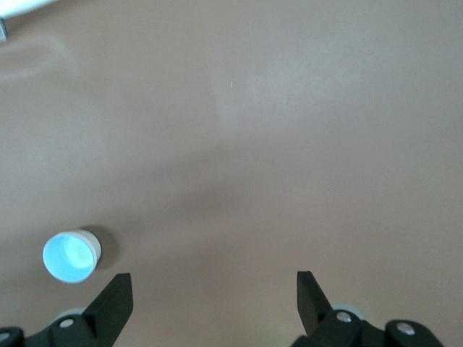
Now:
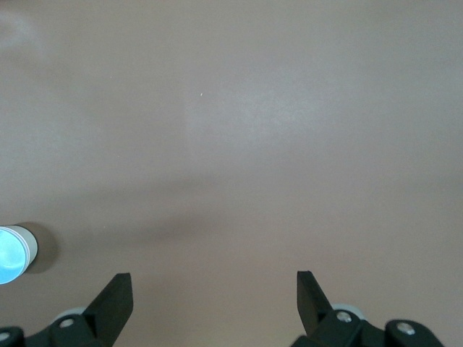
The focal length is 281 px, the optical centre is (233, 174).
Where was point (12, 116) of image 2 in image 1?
[61, 130]
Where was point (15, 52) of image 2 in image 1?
[54, 70]
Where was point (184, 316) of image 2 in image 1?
[239, 298]
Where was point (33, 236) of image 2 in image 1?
[95, 237]
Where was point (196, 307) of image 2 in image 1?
[249, 289]
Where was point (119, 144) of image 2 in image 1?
[159, 143]
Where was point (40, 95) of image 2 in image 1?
[81, 107]
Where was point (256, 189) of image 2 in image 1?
[297, 172]
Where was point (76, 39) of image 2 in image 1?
[104, 47]
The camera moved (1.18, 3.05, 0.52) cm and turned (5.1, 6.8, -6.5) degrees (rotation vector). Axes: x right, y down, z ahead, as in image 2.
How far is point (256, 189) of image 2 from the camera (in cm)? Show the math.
Match in image 1: (297, 172)
Lens distortion: small
With the camera's turn undone = (297, 172) rotated by (-5.1, -6.8, 6.5) degrees = (261, 202)
Parallax in y = 202 − 189 = 13 px
Pixels from centre = 202 − 174 = 28 px
Depth = (focal length × move down − pixels from centre × move ahead) ÷ parallax = (281 × 3.05 − 28 × 0.52) ÷ 13 = (857.05 − 14.56) ÷ 13 = 842.49 ÷ 13 = 64.8 cm
